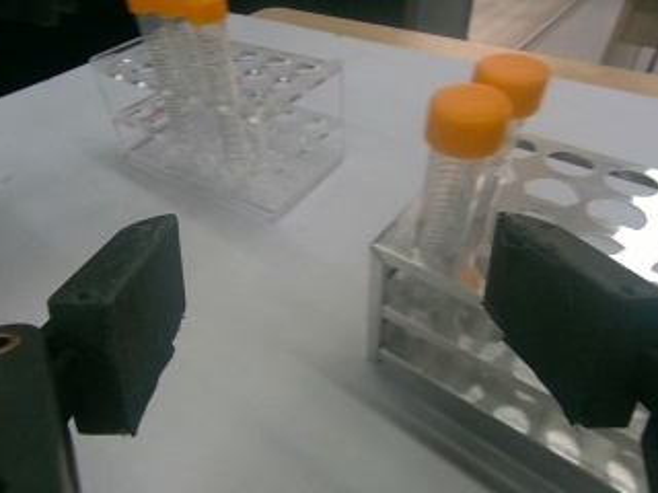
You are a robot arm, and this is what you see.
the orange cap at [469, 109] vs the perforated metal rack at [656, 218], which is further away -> The perforated metal rack is more distant.
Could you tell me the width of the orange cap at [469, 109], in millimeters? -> Probably around 19 millimeters.
